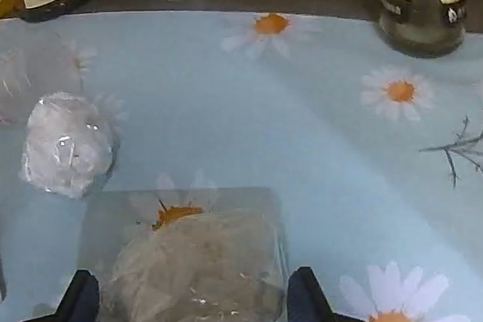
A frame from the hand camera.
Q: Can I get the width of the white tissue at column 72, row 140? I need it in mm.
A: 45
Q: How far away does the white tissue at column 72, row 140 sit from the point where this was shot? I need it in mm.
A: 213
